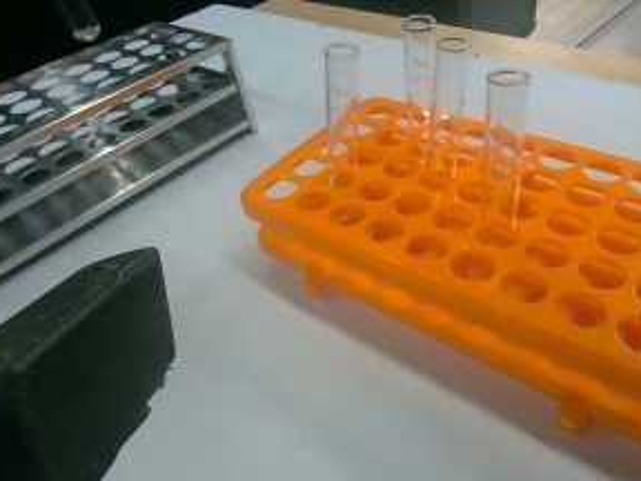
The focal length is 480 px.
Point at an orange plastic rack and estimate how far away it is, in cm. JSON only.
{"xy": [535, 301], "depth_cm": 19.0}
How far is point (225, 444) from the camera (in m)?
0.207
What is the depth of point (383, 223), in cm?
22.6
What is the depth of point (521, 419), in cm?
20.2
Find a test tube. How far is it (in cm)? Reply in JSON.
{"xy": [506, 81], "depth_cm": 17.0}
